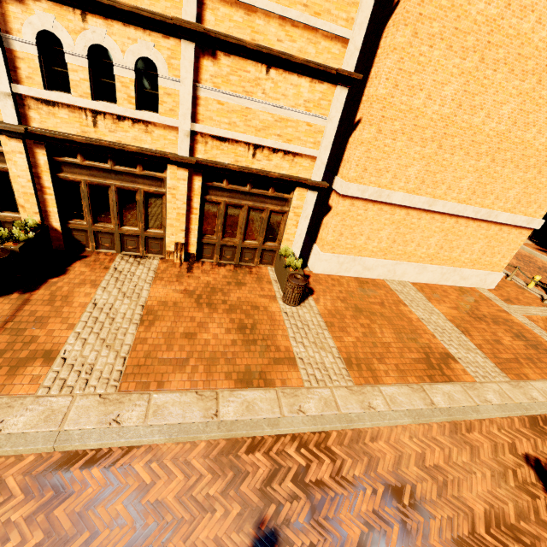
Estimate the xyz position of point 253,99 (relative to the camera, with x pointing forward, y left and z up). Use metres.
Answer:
(7.23, 0.53, 4.60)

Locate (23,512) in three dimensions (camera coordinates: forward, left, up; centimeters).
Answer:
(361, 330, -315)

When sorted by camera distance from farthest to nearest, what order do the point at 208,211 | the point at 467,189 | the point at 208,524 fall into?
the point at 467,189
the point at 208,211
the point at 208,524

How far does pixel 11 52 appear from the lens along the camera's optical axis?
5980 millimetres

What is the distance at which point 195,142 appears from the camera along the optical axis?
24.8 feet

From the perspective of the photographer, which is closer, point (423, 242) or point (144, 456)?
point (144, 456)

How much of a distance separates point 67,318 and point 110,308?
2.89ft

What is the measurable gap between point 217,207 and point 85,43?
4.73 metres

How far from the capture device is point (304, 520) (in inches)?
164

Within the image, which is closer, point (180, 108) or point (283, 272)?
point (180, 108)

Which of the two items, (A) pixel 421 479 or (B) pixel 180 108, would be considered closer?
(A) pixel 421 479

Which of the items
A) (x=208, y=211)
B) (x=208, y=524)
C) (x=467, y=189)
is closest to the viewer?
(x=208, y=524)

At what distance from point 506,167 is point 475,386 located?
7.87 meters

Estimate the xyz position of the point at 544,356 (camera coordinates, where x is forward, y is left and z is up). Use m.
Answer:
(9.15, -9.08, -2.79)

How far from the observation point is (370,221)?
10000 millimetres

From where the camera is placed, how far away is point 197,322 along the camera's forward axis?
7.06 meters

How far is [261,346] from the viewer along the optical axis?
22.4 feet

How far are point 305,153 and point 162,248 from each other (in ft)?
18.2

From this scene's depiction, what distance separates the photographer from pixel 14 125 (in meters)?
6.45

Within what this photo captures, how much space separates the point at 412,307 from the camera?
10.0 m

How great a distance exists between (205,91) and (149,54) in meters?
1.39

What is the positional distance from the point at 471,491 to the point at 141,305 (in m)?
8.05

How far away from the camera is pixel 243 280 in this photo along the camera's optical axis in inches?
360
